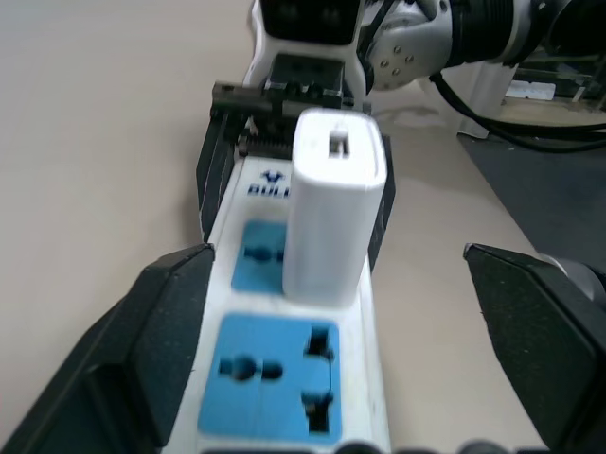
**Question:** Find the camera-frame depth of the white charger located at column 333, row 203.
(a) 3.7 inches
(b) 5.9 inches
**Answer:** (a)

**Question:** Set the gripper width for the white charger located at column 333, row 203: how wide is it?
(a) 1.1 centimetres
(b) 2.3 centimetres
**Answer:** (b)

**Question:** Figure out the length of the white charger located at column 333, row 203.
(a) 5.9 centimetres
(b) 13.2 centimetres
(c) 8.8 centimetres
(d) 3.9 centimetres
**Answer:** (a)

